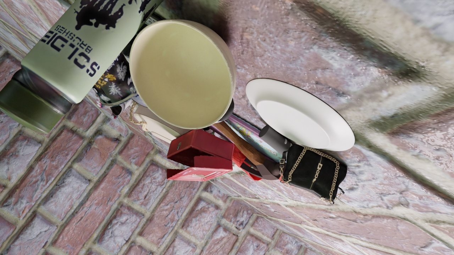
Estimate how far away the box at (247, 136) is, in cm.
74.6
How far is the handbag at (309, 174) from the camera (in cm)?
58.6
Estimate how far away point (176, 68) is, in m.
0.414
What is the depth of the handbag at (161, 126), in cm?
95.2
